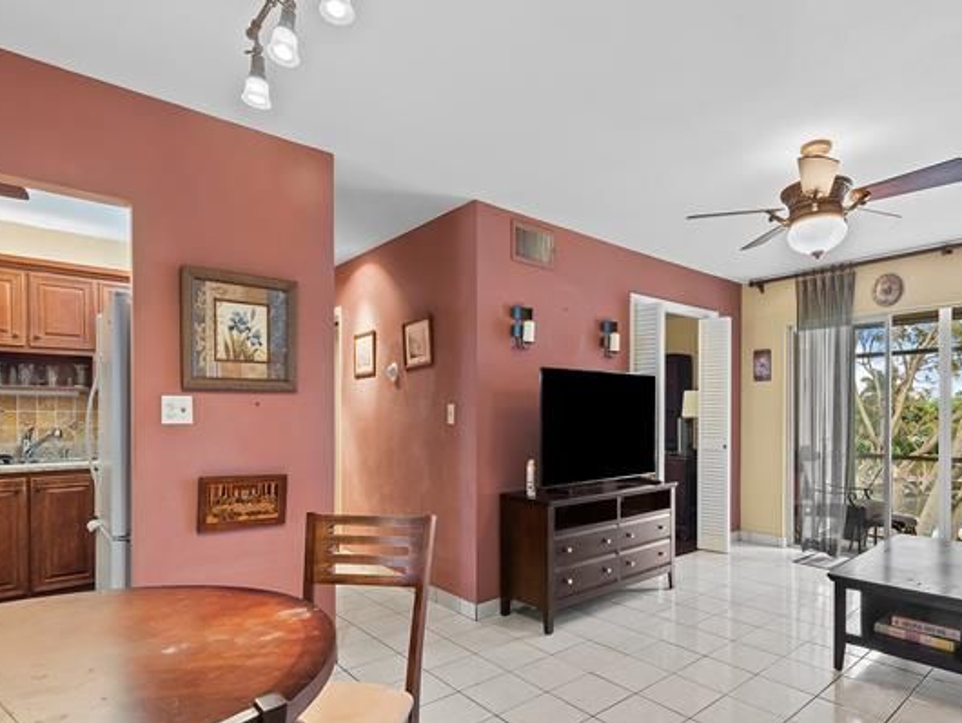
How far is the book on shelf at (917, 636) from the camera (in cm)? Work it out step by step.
Edges: (875, 623), (959, 642)
Actual size ≈ 40.2 cm
Size in pixels = √((959 - 875)² + (642 - 623)²) = 86 px
Focal length ≈ 580 px
Depth = focal length × actual size / size in pixels = 580 × 40.2 / 86 = 271.1 cm
